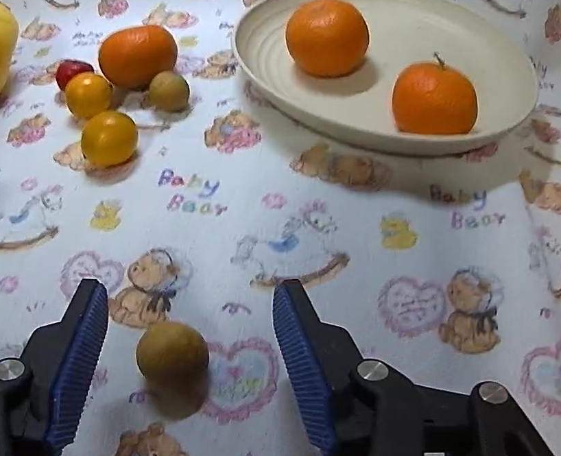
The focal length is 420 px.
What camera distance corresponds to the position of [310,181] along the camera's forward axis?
19.8 cm

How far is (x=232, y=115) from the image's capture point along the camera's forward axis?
22.8 centimetres

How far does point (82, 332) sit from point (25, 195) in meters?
0.143

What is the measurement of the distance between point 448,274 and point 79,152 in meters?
0.197

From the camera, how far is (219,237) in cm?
17.9

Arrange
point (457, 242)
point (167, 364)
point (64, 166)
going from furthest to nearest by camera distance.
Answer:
point (64, 166)
point (457, 242)
point (167, 364)

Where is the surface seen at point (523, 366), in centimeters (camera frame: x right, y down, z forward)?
(9.7, 5.5, 13.9)

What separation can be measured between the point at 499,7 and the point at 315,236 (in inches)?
10.28

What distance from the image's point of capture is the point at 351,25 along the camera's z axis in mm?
217

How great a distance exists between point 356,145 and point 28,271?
6.73 inches

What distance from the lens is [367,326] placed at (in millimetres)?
154

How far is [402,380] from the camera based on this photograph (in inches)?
3.15

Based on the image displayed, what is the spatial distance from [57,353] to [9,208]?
0.492ft

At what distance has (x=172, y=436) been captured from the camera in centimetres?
12.8

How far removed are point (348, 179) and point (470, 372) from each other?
104 mm

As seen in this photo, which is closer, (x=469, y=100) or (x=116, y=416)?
(x=116, y=416)

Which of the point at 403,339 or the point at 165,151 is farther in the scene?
the point at 165,151

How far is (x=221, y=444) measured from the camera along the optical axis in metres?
0.127

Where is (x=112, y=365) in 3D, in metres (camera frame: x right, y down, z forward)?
(-0.060, 0.053, 0.142)

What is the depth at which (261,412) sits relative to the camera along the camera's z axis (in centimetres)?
13.4

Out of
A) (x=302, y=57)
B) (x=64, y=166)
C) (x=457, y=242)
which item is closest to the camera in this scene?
(x=457, y=242)

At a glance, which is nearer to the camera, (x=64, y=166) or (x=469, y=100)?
(x=469, y=100)

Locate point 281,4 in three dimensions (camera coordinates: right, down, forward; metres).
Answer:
(0.007, -0.160, 0.276)
